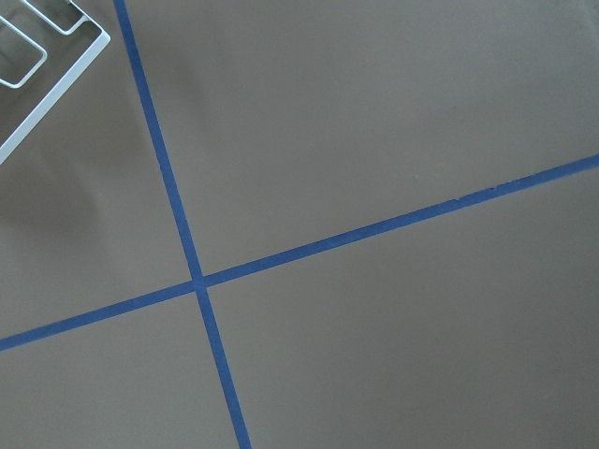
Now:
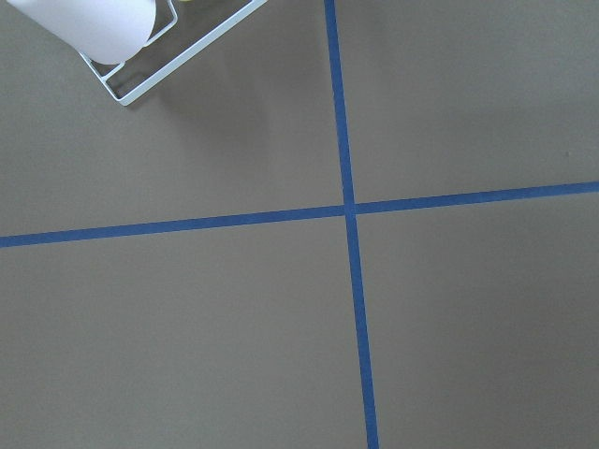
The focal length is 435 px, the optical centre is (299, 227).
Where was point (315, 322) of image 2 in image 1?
[185, 412]
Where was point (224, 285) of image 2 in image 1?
[82, 392]
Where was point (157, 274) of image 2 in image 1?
[12, 394]
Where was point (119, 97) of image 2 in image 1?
out of view
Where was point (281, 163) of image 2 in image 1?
[118, 249]
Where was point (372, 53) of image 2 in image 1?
[192, 114]
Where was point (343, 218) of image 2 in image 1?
[193, 294]
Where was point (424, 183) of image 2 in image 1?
[271, 240]
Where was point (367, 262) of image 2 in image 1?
[227, 336]
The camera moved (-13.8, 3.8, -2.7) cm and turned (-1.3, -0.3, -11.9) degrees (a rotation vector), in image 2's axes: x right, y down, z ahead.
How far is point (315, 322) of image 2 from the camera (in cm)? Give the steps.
Same point in image 1: (185, 412)
Lens distortion: small
Without the rotation = (185, 412) rotated by (1.3, 0.3, 11.9) degrees = (154, 373)
Shift in x = 154 - 315 = -161 px
Pixels from centre = 154 - 299 = -145 px
Depth = (focal length * move right - pixels from centre * move ahead) / shift = (435 * (-13.8) - (-145) * (-2.7)) / (-161) = (-6003 - 391.5) / (-161) = -6394.5 / (-161) = 39.7 cm
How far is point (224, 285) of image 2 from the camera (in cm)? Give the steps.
Same point in image 1: (82, 392)
Lens distortion: small
Without the rotation = (82, 392) rotated by (1.3, 0.3, 11.9) degrees = (58, 333)
Shift in x = 58 - 224 = -166 px
Pixels from centre = 58 - 299 = -241 px
Depth = (focal length * move right - pixels from centre * move ahead) / shift = (435 * (-13.8) - (-241) * (-2.7)) / (-166) = (-6003 - 650.7) / (-166) = -6653.7 / (-166) = 40.1 cm
